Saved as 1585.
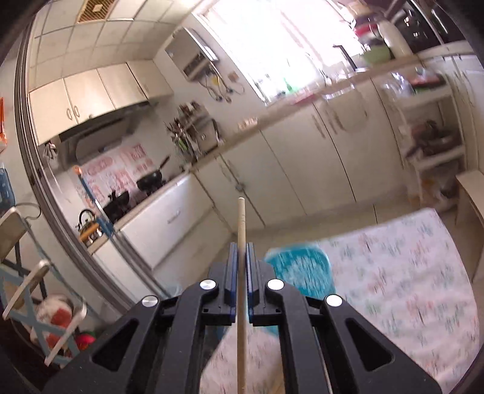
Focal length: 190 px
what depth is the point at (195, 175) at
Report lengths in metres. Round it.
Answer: approx. 1.5 m
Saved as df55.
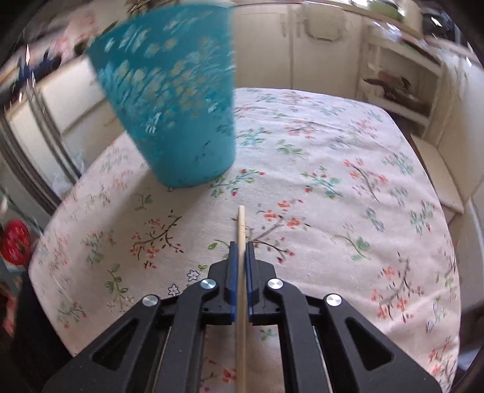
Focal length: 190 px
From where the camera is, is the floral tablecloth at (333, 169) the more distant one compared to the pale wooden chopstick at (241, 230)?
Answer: yes
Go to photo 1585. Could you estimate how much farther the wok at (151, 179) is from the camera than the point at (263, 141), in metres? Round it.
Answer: approx. 0.3 m
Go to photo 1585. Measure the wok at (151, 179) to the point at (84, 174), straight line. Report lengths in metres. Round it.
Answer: approx. 0.7 m
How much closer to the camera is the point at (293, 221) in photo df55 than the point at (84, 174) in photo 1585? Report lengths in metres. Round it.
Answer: 1.1 m
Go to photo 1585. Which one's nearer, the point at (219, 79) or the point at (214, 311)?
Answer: the point at (214, 311)
